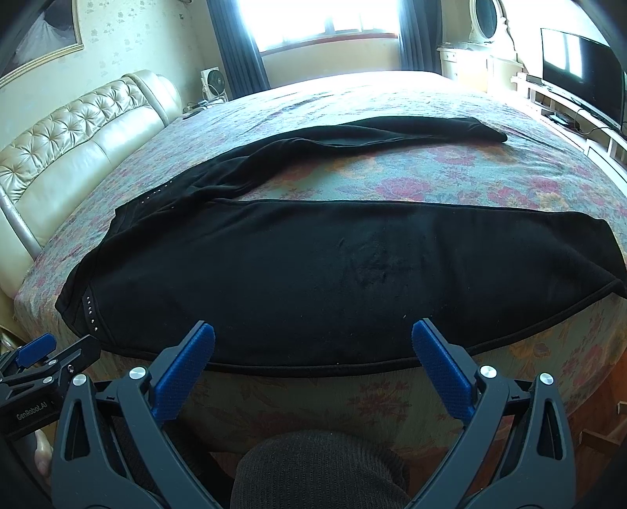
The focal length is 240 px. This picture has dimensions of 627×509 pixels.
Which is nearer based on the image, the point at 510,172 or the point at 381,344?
the point at 381,344

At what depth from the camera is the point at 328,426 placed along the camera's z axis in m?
0.15

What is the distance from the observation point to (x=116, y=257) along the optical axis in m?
0.29

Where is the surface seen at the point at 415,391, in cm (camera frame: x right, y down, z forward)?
(7.6, 10.4, 14.8)

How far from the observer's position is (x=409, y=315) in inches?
6.33

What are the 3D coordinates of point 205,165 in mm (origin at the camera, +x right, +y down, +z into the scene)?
(-227, -184, 443)

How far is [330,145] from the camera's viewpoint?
1.148 feet

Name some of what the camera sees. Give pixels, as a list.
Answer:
- TV [579, 70]

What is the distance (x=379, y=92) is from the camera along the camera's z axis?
682 millimetres

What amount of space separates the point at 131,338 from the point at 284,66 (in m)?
3.18

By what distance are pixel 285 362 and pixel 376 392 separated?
0.240 ft

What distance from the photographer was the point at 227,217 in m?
0.29

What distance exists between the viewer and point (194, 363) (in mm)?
84

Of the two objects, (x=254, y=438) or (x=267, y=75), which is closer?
(x=254, y=438)

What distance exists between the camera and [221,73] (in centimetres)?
203.7

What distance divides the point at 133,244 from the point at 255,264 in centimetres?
23.3

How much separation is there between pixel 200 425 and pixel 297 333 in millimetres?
141
